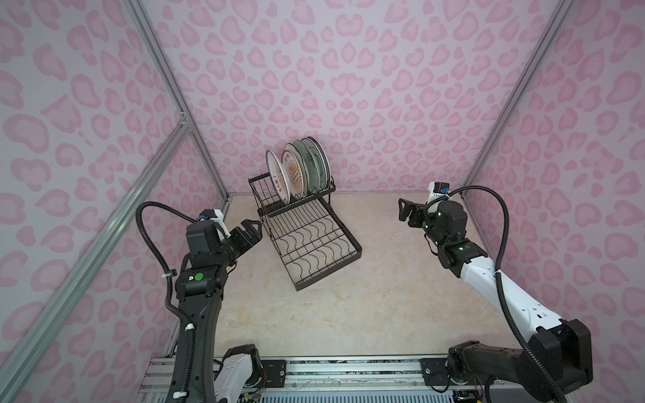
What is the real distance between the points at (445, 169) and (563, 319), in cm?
84.8
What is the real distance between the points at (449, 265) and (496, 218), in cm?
63.4
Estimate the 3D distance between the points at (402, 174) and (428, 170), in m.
0.118
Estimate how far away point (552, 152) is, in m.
0.782
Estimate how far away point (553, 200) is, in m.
0.794
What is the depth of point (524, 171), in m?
0.901
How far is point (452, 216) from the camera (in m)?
0.581
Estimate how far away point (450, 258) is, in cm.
58.6
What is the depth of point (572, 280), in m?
0.728
